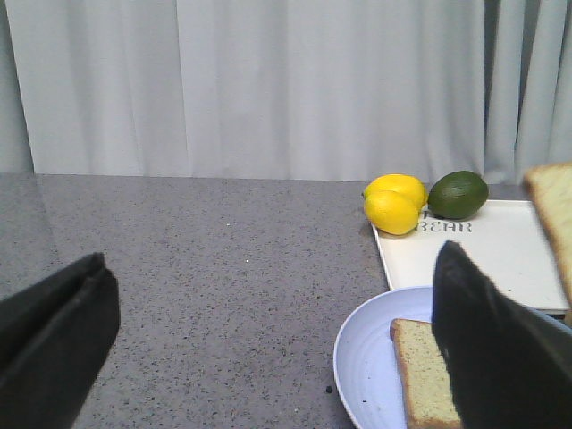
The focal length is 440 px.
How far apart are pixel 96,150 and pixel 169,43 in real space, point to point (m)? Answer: 0.242 metres
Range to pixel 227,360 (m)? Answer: 0.395 metres
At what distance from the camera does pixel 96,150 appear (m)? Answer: 0.792 metres
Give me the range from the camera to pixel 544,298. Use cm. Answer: 47.1 centimetres
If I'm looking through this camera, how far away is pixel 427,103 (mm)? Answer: 730 millimetres
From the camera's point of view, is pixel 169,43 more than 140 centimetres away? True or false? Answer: false
